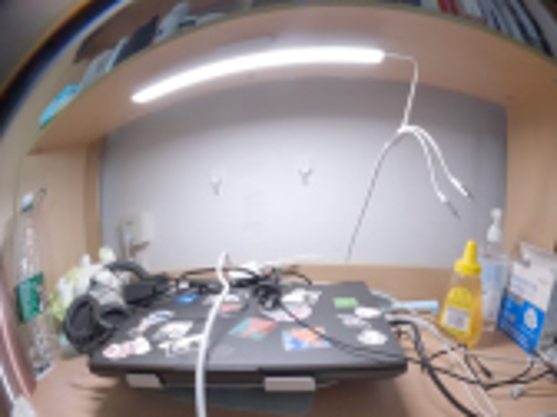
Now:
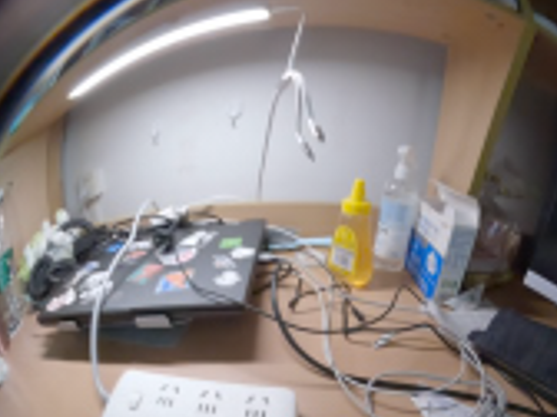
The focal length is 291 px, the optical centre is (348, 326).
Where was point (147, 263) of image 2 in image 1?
[249, 317]
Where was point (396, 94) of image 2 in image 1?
[458, 157]
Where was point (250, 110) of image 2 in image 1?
[322, 168]
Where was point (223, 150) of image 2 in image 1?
[294, 209]
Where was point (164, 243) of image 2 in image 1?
[270, 296]
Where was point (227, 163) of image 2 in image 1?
[298, 223]
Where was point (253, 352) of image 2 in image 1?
[407, 415]
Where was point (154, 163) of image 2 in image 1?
[214, 215]
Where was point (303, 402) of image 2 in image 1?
out of view
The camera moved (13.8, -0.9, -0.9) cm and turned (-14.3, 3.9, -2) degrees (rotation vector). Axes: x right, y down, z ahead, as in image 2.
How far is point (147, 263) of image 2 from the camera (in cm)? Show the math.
Same point in image 1: (249, 317)
Lens distortion: too large to triangulate
Estimated depth ≈ 32.0 cm
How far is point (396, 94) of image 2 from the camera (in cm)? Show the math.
Same point in image 1: (458, 157)
Lens distortion: too large to triangulate
Estimated depth ≈ 48.4 cm
